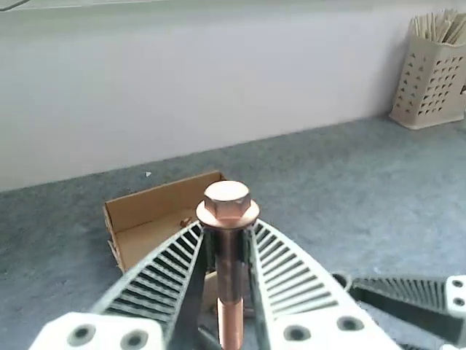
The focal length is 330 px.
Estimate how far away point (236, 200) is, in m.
0.113
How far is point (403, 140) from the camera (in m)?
0.606
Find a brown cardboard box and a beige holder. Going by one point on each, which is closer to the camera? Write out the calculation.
Brown cardboard box: at (141, 219), depth ~ 42.4 cm
Beige holder: at (429, 98), depth ~ 59.8 cm
Comparison: 42.4 < 59.8
Answer: brown cardboard box
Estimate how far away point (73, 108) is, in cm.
45.2
